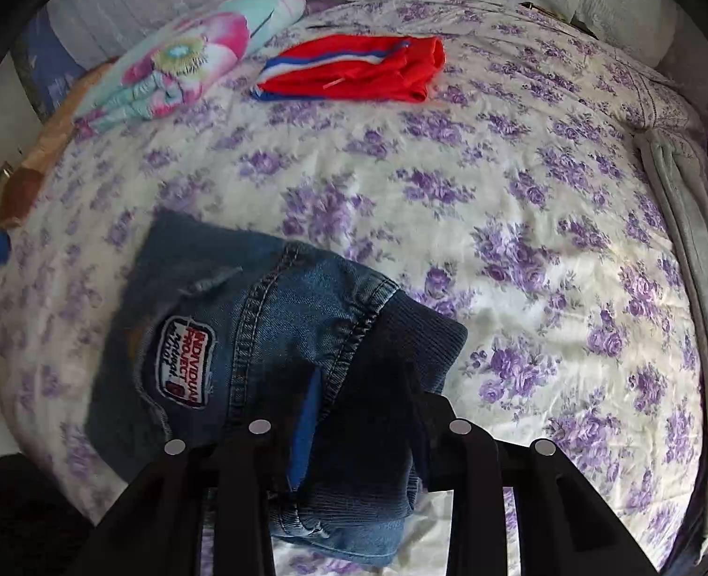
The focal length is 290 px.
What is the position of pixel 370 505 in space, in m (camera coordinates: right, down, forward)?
(0.006, 0.086, 0.092)

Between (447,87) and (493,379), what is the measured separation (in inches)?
13.68

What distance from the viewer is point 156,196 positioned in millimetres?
247

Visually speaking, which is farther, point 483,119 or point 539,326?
point 483,119

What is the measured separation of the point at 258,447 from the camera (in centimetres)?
6.6

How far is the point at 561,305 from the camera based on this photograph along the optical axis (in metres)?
0.179

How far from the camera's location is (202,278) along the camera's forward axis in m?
0.137

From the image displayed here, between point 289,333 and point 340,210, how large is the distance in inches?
4.96

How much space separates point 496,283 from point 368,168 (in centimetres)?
14.2

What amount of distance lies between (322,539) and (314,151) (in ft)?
0.964

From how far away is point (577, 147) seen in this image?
25.4 cm

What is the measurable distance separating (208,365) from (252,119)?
0.300m

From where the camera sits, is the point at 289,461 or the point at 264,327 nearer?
the point at 289,461

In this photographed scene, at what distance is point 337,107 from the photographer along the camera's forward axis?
0.283m

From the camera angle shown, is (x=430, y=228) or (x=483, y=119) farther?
(x=483, y=119)

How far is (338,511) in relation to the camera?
92 millimetres

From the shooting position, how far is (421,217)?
8.30 inches

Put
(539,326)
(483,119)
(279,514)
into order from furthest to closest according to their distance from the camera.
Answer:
(483,119), (539,326), (279,514)

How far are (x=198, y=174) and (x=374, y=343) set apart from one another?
0.852ft

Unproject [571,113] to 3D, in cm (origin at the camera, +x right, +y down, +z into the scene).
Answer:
(31.9, -26.7, 28.2)

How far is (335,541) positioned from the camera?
10.5 centimetres

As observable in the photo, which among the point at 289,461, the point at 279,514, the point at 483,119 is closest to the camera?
the point at 289,461

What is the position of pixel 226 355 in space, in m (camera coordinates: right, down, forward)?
(-0.057, 0.029, 0.118)
